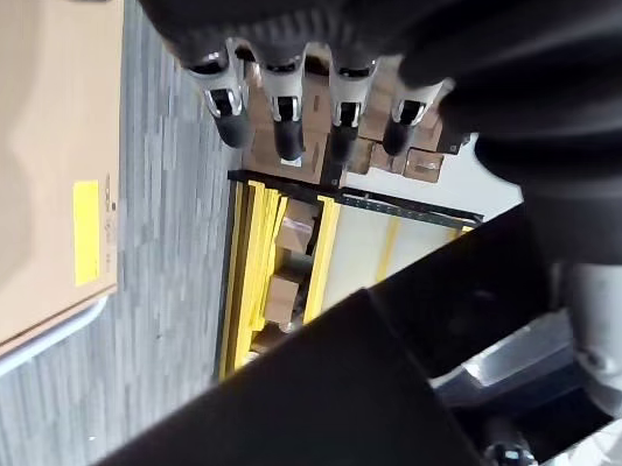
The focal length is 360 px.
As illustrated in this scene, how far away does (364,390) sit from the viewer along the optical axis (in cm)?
8.2

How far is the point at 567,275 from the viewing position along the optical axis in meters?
0.089

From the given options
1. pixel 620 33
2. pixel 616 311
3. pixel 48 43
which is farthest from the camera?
pixel 48 43

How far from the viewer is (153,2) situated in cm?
8.8

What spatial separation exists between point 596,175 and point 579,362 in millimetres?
66

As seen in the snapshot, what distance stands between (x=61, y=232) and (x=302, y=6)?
1.287 feet

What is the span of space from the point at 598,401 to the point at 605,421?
0.168ft

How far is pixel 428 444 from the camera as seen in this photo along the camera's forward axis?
0.076 meters

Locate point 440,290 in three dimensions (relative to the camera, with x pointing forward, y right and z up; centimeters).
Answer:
(10.7, 3.9, -1.7)

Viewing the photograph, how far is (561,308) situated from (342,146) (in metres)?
0.136

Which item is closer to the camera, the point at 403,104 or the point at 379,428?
the point at 379,428

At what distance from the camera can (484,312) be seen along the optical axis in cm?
10.4

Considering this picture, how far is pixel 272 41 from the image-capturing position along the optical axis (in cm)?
9.5

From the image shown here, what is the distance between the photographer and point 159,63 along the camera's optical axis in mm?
1283

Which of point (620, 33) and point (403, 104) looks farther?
point (403, 104)

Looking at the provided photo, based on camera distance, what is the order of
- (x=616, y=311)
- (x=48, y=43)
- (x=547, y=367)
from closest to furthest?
(x=616, y=311)
(x=547, y=367)
(x=48, y=43)

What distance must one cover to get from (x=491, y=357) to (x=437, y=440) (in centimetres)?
6.9

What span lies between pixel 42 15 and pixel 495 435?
0.403 meters

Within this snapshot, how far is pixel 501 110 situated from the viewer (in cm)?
7.6

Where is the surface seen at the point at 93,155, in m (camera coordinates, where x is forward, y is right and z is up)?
(0.389, -0.222, 0.078)

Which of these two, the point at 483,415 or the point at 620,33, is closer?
the point at 620,33

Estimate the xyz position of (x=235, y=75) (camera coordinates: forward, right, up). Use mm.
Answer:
(148, -29, 61)

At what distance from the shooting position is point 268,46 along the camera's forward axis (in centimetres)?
13.1
